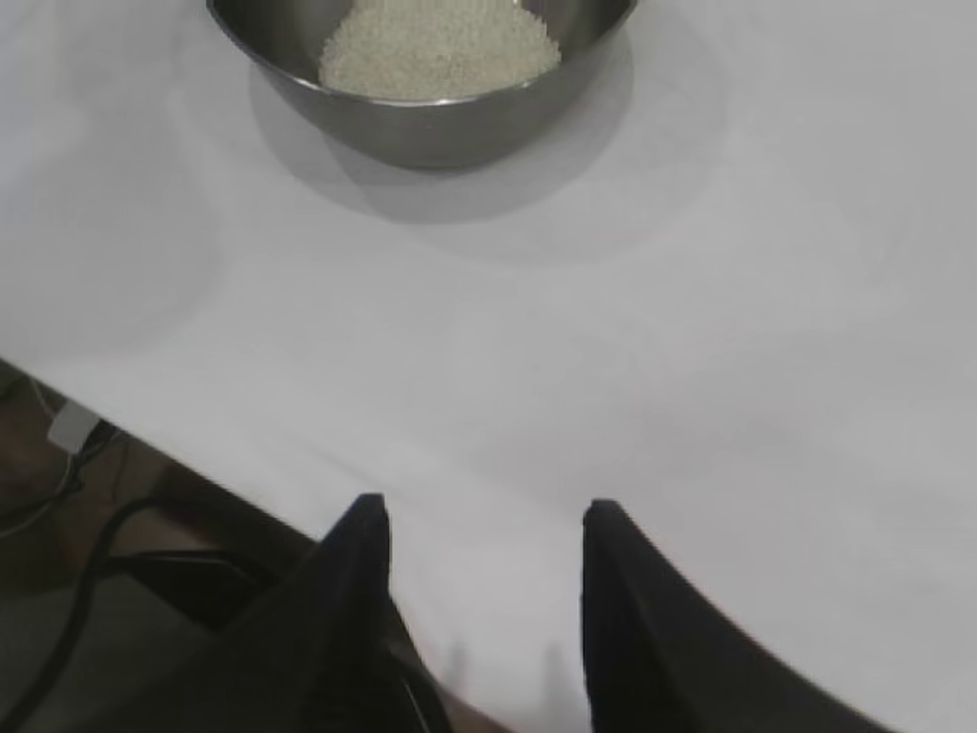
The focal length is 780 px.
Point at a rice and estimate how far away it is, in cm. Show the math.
Pixel: (438, 49)
Opposite edges: (321, 52), (561, 52)
Size in the image = 561 - 321 = 240 px
Real size ≈ 10.8 cm
Depth = focal length × real size / size in the image = 780 × 10.8 / 240 = 35.1 cm
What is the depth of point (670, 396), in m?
0.295
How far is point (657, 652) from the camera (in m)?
0.080
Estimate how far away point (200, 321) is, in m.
0.308
